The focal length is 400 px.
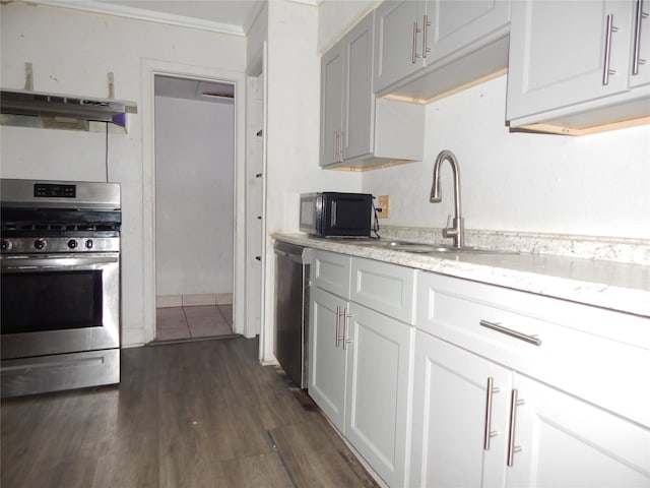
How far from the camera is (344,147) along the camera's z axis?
2.43 metres

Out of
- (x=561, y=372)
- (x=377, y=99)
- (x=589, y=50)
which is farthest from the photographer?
(x=377, y=99)

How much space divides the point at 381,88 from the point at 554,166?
0.92 m

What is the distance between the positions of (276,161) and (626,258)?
2042mm

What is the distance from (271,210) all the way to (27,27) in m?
2.12

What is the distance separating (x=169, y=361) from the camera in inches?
110

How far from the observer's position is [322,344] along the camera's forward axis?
6.41 feet

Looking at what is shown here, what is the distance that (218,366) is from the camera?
2693mm

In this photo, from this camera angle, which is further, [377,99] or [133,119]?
[133,119]

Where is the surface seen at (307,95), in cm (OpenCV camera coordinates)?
(-12, -103, 279)

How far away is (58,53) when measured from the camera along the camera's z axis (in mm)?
2848

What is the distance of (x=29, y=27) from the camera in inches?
110

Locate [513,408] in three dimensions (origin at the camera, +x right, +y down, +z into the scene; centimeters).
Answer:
(42, 37, 90)

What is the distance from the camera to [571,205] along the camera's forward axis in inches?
55.2

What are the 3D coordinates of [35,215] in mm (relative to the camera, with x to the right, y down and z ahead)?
(-1620, -162, 2242)

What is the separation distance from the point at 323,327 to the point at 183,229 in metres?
3.11

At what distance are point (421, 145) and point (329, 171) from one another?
82 centimetres

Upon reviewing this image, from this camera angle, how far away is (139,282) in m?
3.11

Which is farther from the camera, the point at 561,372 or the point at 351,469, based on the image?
the point at 351,469

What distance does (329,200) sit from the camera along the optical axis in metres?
2.31

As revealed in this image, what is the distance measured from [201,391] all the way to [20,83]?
96.2 inches

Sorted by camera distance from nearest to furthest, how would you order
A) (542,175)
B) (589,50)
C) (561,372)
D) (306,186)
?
(561,372) < (589,50) < (542,175) < (306,186)

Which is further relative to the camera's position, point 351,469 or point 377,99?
point 377,99
